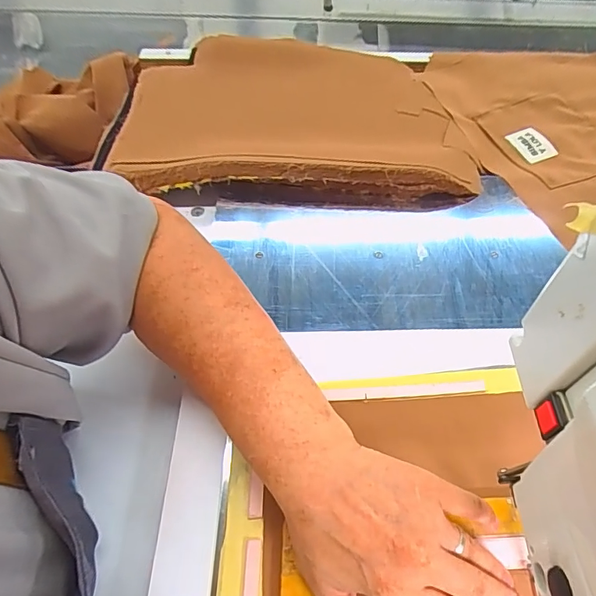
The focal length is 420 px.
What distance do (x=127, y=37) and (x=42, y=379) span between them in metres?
0.797

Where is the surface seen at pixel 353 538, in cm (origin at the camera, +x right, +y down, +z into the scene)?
(3.2, 13.6, 22.8)

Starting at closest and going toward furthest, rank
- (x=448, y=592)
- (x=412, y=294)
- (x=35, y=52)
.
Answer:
(x=448, y=592), (x=412, y=294), (x=35, y=52)

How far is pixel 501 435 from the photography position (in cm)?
31.0

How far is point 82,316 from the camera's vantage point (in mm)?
270

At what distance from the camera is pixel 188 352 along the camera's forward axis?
0.291m

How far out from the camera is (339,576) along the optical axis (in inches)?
9.07

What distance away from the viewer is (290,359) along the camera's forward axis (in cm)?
28.7

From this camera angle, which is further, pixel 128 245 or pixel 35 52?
pixel 35 52

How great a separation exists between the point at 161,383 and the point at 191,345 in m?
0.103

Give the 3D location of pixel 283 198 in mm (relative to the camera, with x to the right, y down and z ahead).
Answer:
(-14, -110, 490)

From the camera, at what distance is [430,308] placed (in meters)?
0.389

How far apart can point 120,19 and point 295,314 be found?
2.461ft

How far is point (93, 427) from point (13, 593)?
136 mm

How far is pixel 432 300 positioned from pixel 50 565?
34.0cm

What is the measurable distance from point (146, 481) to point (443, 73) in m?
0.648

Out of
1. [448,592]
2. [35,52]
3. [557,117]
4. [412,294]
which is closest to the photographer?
[448,592]

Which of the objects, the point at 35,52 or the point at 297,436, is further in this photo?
the point at 35,52

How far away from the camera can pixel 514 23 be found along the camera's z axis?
0.830 meters

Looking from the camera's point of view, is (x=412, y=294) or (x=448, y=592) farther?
(x=412, y=294)

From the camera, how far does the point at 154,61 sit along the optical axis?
64.6 centimetres

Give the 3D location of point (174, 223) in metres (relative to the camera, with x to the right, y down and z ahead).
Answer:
(-0.087, -0.052, 0.326)

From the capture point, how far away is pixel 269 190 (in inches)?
19.18
